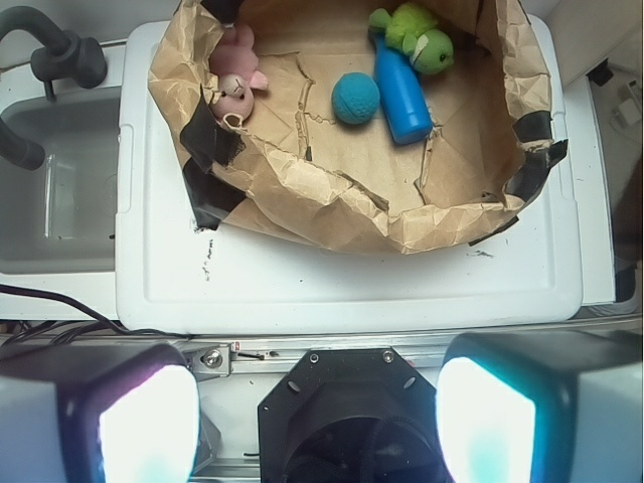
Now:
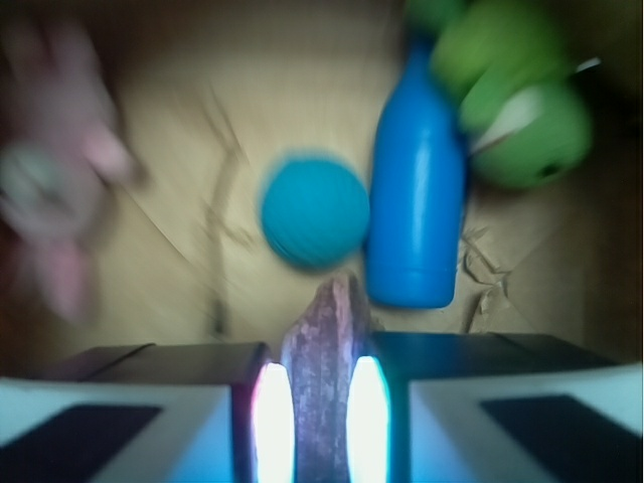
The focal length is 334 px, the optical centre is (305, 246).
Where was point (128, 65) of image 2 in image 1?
[260, 43]
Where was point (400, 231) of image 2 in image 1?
[387, 99]
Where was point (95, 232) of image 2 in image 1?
[246, 120]
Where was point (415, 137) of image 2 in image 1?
[390, 61]
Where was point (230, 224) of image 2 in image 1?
[310, 111]
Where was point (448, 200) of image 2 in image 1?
[405, 85]
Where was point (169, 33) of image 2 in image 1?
[280, 28]
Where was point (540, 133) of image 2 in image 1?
[433, 50]
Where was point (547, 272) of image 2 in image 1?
[460, 124]
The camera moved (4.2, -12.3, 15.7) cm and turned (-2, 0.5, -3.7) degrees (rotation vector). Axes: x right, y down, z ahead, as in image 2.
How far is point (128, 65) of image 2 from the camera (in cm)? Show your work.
In image 1: (260, 43)
Lens distortion: too large to triangulate
Estimated depth ≈ 13.1 cm
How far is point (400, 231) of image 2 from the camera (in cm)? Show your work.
In image 1: (387, 99)
Lens distortion: small
Corrected for the turn = (387, 99) rotated by (2, -0.5, 3.7) degrees = (395, 91)
Shift in y = 91 − 231 = -140 px
Pixels from centre = 91 − 246 = -155 px
Depth = (focal length × move down − pixels from centre × move ahead) / shift = (334 × (-12.3) − (-155) × 15.7) / (-140) = (-4108.2 − (-2433.5)) / (-140) = -1674.7 / (-140) = 12.0 cm
